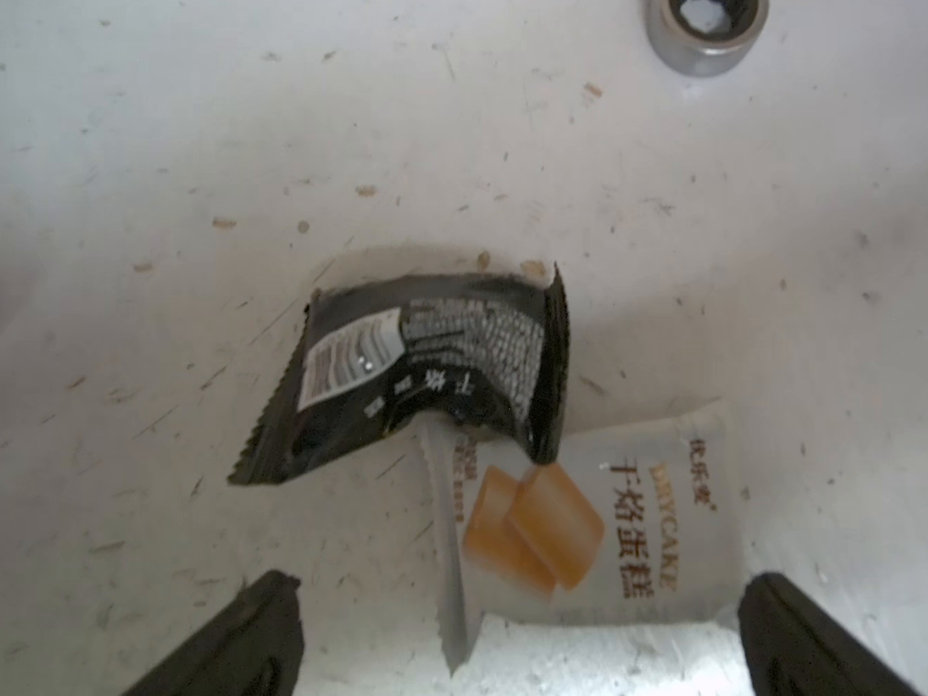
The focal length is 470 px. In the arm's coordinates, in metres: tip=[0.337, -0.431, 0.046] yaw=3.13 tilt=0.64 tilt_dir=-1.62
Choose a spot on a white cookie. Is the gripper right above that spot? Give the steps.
White cookie: pixel (602, 529)
Going straight down, the gripper lands at: (522, 573)
Gap right in the image ~ 0.020 m
Gap up in the image ~ 0.008 m
Image right, in the arm's axes = (cos(yaw), sin(yaw)) = (cos(3.13), sin(3.13)) = (-1.000, 0.012)
Image up, in the arm's axes = (-sin(yaw), cos(yaw)) = (-0.012, -1.000)
Move = gap right * image right + gap up * image up = 0.020 * (-1.000, 0.012) + 0.008 * (-0.012, -1.000) = (-0.020, -0.008) m
Goal = tip + move = (0.337, -0.431) + (-0.020, -0.008) = (0.317, -0.439) m
Distance to move = sqrt((-0.020)**2 + (-0.008)**2) = 0.022 m
Lined up (within 0.02 m)? 0.022 >= 0.02, so no
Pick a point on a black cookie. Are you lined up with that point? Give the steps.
Black cookie: pixel (415, 386)
Going straight down, the gripper lands at: (522, 573)
Gap right in the image ~ -0.025 m
Gap up in the image ~ 0.041 m
Image right, in the arm's axes = (cos(yaw), sin(yaw)) = (cos(3.13), sin(3.13)) = (-1.000, 0.012)
Image up, in the arm's axes = (-sin(yaw), cos(yaw)) = (-0.012, -1.000)
Move = gap right * image right + gap up * image up = -0.025 * (-1.000, 0.012) + 0.041 * (-0.012, -1.000) = (0.025, -0.041) m
Goal = tip + move = (0.337, -0.431) + (0.025, -0.041) = (0.362, -0.472) m
Distance to move = sqrt(0.025**2 + (-0.041)**2) = 0.048 m
Lined up (within 0.02 m)? 0.048 >= 0.02, so no
